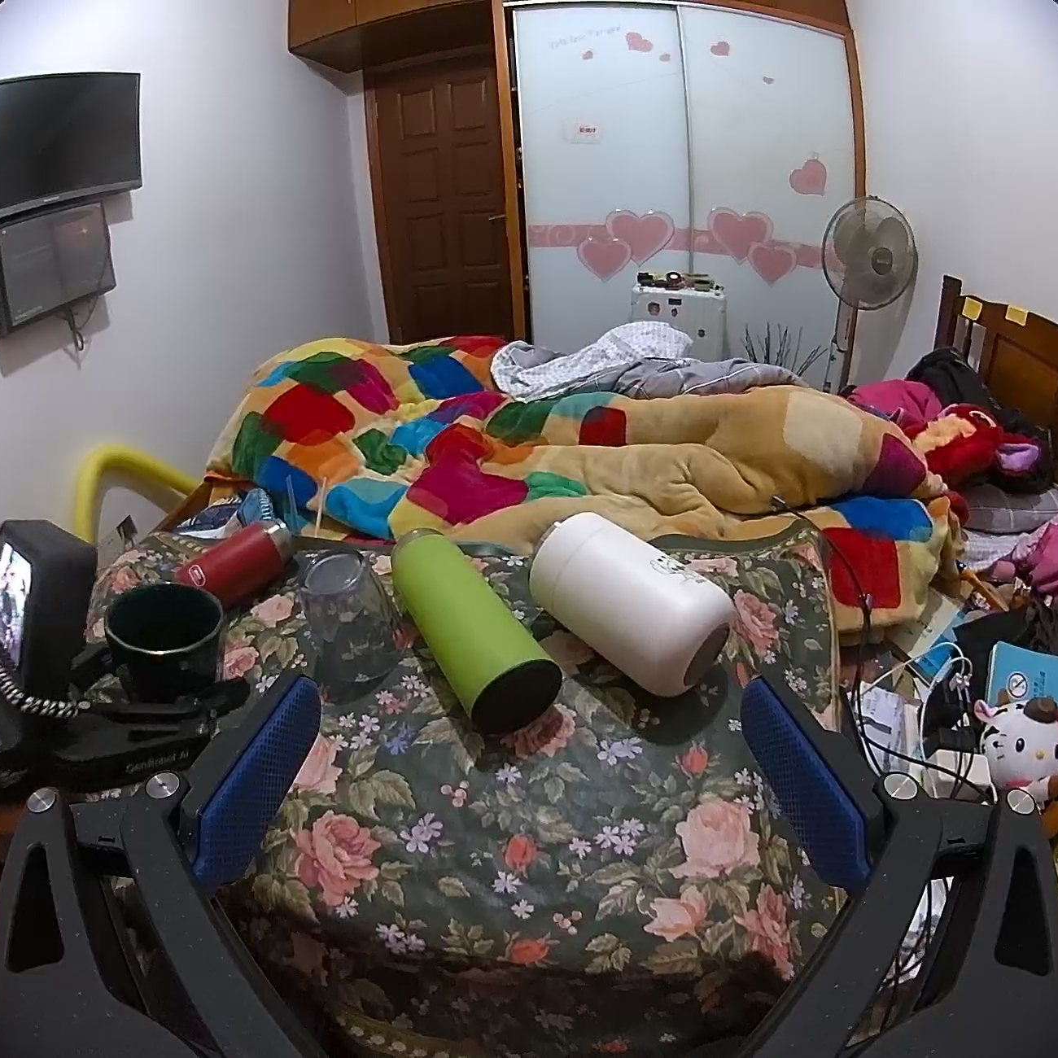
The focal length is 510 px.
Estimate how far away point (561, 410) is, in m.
0.85
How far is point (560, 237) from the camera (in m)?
1.82
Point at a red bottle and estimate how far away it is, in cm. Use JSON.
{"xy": [237, 561], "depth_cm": 41.5}
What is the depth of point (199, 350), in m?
1.40
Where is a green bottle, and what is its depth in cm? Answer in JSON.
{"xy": [474, 627], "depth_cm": 31.4}
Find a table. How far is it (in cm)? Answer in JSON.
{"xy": [541, 854], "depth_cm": 24.5}
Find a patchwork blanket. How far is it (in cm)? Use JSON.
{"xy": [541, 456], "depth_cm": 77.6}
